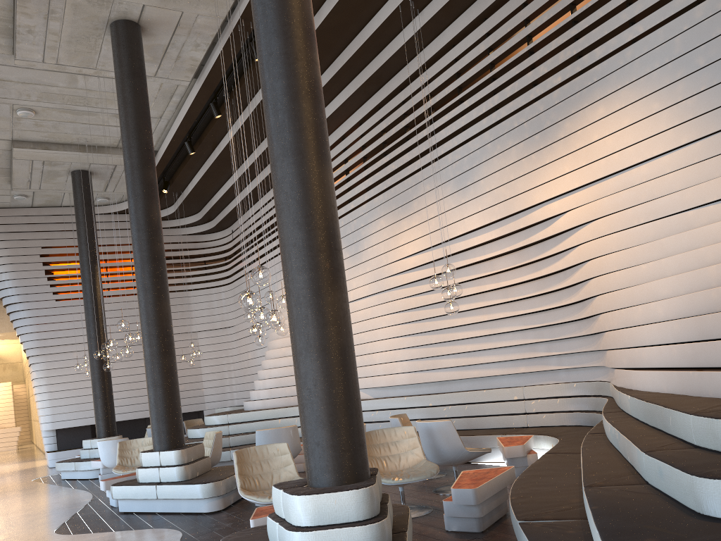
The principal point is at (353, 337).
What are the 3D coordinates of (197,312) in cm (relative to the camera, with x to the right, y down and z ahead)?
(-393, -64, 1564)

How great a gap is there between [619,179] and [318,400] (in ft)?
12.8

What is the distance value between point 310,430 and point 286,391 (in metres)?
7.56

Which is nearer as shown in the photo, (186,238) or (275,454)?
(275,454)

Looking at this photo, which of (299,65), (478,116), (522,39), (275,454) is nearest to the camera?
(299,65)

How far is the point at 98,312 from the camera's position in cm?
1217

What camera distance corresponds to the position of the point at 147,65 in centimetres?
876

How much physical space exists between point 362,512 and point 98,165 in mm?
11063

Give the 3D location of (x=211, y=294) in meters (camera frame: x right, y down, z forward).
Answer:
(-3.58, -1.08, 15.67)

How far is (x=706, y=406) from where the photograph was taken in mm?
3407

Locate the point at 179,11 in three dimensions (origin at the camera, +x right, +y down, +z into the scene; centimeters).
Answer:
(-213, -401, 763)

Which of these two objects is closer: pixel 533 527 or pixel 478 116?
pixel 533 527

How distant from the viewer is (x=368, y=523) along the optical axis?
3.31 meters

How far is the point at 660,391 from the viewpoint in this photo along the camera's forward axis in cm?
459

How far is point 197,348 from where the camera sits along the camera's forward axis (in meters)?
15.6

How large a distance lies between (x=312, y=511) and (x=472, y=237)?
5.07 m

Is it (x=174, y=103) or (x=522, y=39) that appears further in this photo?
(x=174, y=103)

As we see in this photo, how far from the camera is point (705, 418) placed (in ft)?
10.0

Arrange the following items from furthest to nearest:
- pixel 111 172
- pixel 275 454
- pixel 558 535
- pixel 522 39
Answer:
pixel 111 172 > pixel 522 39 > pixel 275 454 > pixel 558 535

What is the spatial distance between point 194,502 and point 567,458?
4009 mm

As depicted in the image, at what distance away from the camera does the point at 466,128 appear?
7.62m

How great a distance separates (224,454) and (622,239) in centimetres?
677

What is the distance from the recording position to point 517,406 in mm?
8052
